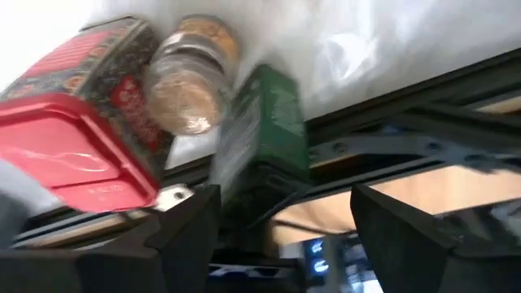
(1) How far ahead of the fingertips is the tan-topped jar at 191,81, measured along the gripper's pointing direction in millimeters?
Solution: 9
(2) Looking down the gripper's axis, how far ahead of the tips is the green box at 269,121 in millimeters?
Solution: 20
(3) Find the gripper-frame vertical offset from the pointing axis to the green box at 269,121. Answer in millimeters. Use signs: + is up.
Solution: 26
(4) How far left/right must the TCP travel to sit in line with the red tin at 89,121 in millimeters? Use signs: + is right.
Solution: -70
